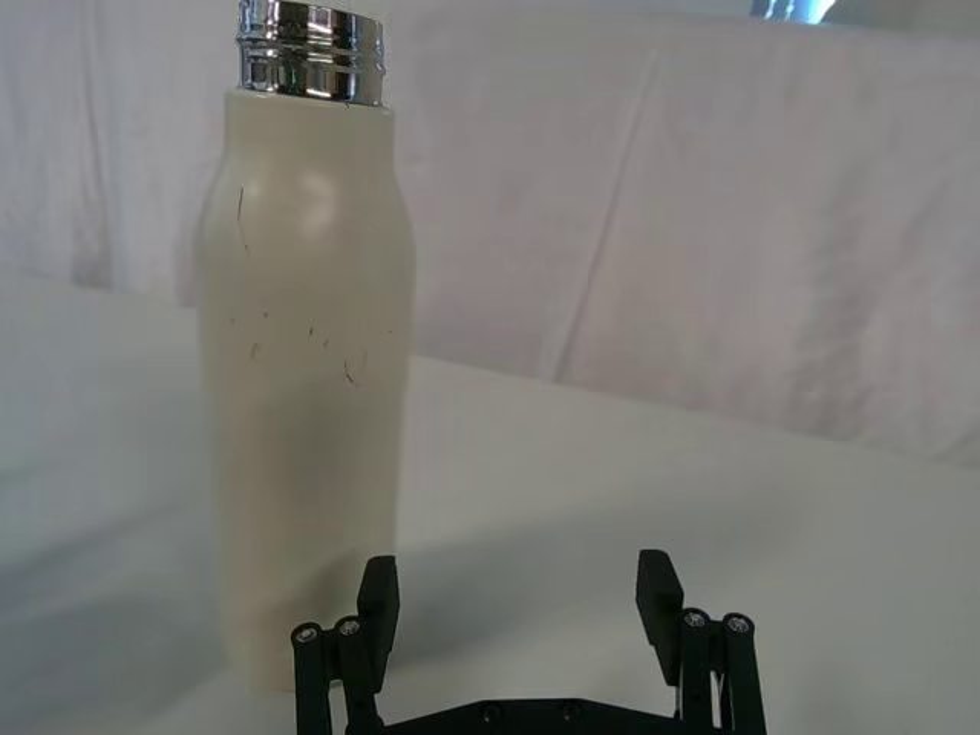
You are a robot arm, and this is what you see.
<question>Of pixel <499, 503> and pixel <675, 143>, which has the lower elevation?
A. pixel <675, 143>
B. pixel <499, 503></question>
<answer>B</answer>
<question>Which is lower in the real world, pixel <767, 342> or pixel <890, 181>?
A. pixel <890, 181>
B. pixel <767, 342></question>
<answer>B</answer>
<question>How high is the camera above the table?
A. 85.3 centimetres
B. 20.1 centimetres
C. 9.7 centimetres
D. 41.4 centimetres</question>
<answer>B</answer>
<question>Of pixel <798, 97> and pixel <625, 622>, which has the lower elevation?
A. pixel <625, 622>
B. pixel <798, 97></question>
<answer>A</answer>
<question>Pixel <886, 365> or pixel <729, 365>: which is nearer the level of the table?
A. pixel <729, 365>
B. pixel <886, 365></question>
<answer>A</answer>
